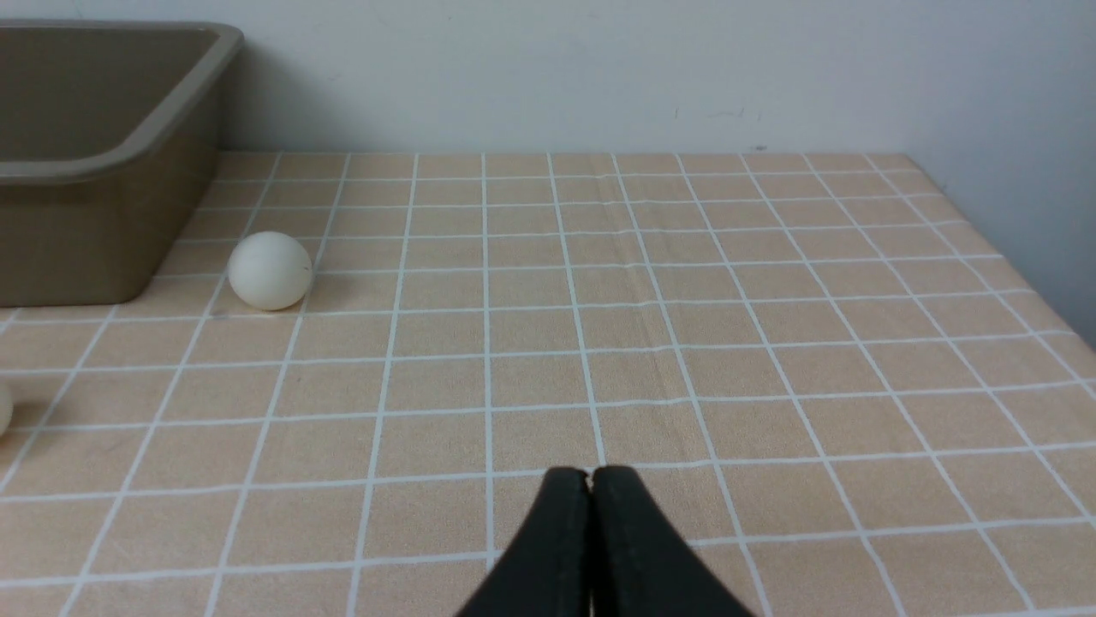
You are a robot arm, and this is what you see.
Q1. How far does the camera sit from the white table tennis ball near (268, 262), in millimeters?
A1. 392 mm

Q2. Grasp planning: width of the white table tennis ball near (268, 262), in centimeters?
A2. 4 cm

